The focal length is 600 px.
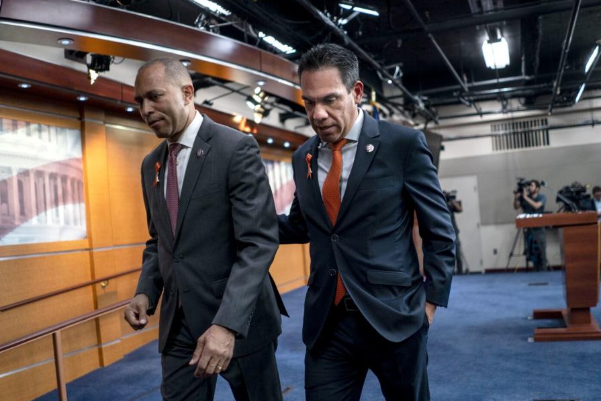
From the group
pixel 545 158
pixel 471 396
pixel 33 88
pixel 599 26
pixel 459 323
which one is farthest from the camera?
pixel 545 158

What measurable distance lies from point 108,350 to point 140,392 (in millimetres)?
1599

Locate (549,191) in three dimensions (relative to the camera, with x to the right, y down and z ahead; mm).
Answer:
(5387, -189, 12920)

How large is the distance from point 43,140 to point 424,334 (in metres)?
4.71

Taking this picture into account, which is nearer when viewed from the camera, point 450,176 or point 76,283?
point 76,283

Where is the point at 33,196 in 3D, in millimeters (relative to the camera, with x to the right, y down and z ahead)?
(-2415, -36, 5359)

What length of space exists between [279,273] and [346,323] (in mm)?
8621

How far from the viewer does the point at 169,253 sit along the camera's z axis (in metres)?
1.84

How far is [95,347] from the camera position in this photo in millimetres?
5953

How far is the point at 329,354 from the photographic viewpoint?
6.03ft

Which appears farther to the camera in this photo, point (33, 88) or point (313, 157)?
point (33, 88)

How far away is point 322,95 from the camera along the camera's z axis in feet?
5.78

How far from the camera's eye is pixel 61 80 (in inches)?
207

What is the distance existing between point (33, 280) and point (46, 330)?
1697 mm

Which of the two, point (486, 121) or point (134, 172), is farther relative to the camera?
point (486, 121)

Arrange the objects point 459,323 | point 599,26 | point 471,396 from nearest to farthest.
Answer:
point 471,396 → point 459,323 → point 599,26

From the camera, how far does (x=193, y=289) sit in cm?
176

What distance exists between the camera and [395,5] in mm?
7784

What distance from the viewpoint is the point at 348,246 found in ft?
5.93

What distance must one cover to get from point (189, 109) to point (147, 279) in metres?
0.58

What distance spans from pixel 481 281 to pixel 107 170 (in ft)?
24.7

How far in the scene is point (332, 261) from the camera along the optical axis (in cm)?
183

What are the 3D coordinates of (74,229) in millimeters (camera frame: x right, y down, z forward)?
(-2225, 285, 5854)
